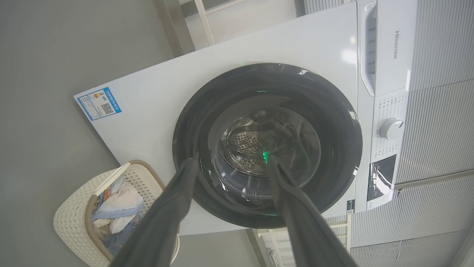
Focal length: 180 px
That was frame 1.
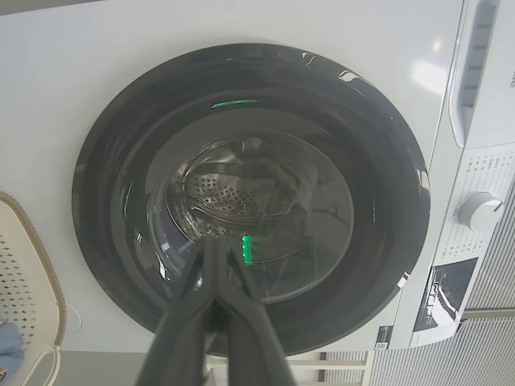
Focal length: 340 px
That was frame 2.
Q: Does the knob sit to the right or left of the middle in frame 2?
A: right
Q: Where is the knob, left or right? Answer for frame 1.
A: right
